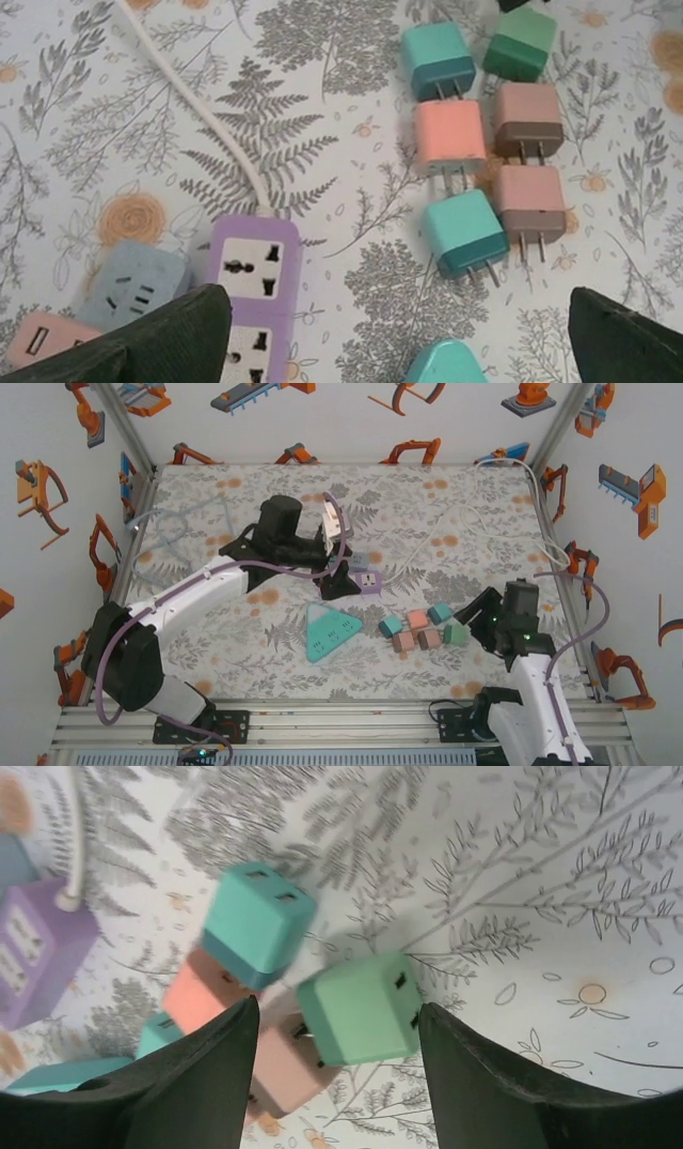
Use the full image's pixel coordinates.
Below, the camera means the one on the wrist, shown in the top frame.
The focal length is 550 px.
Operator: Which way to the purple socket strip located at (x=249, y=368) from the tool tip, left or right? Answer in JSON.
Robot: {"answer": "left"}
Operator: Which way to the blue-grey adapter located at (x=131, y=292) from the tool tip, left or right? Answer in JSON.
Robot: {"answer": "left"}
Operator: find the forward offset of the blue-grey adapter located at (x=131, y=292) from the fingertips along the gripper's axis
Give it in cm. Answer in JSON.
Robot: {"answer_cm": 8.3}
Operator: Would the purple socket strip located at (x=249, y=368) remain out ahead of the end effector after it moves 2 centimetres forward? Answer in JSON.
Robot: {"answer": true}
